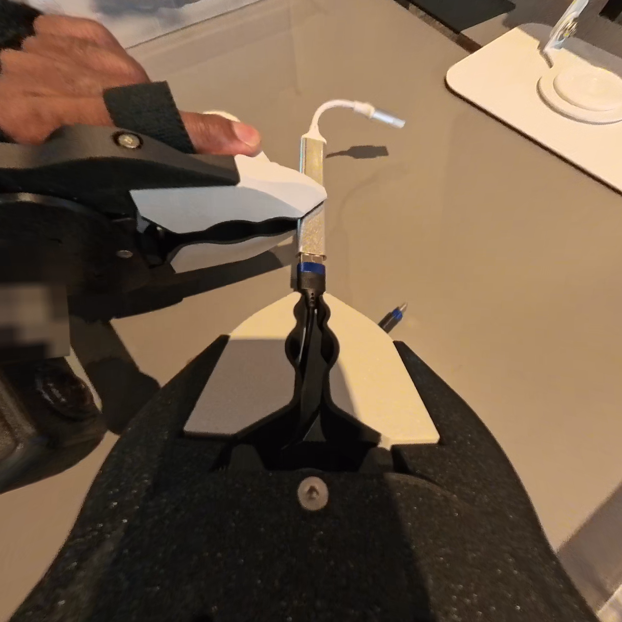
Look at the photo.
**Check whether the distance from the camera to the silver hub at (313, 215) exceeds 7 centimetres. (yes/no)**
yes

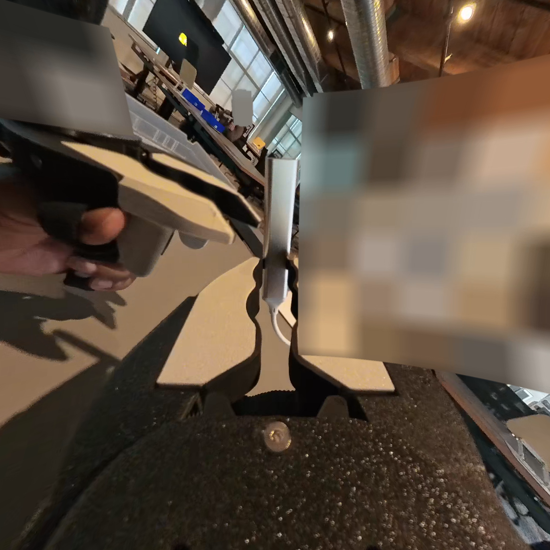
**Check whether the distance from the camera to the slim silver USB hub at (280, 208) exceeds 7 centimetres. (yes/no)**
yes

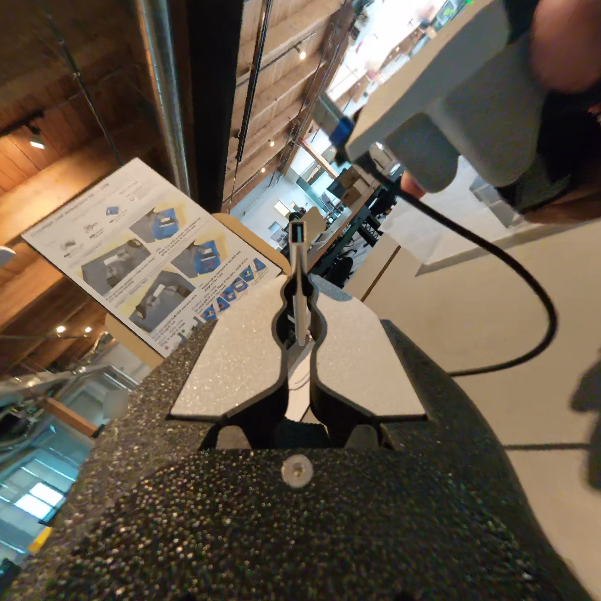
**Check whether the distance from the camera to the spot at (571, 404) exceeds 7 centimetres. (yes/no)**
yes

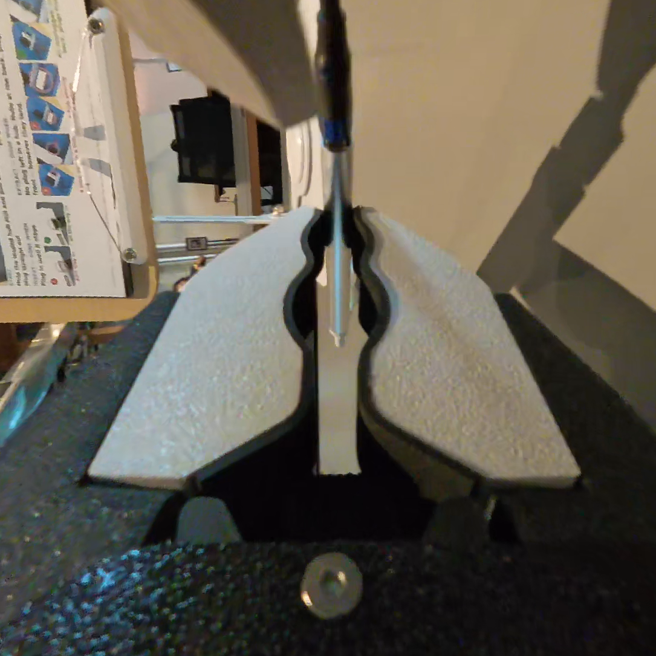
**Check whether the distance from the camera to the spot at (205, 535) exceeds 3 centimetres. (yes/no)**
yes

